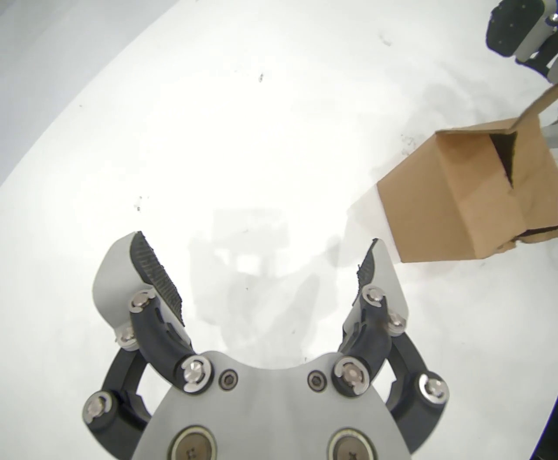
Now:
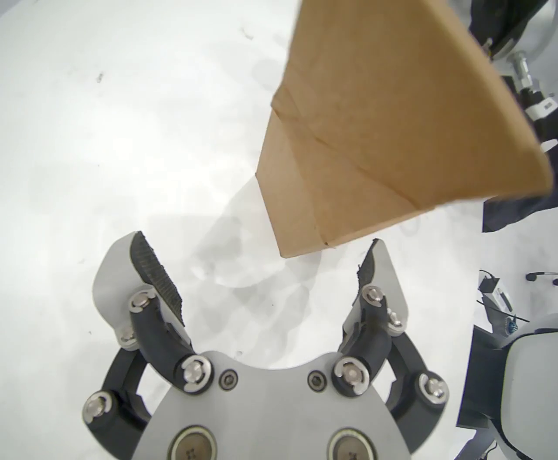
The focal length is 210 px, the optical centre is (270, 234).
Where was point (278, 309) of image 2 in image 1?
hidden
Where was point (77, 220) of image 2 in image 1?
[244, 197]
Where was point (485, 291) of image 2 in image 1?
out of view
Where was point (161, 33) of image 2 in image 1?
[309, 38]
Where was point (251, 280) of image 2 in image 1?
hidden
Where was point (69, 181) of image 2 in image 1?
[238, 165]
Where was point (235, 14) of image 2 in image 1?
[373, 20]
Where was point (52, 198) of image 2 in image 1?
[225, 177]
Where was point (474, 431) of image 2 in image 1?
out of view
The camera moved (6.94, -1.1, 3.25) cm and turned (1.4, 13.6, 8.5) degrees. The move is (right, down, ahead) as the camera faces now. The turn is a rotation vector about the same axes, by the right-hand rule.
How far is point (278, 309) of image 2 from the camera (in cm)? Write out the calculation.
Same point in image 1: hidden, so can't triangulate
Depth ≈ 17.0 cm
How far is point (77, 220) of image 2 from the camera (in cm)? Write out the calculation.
Same point in image 1: (244, 197)
Lens distortion: too large to triangulate
Depth ≈ 14.5 cm
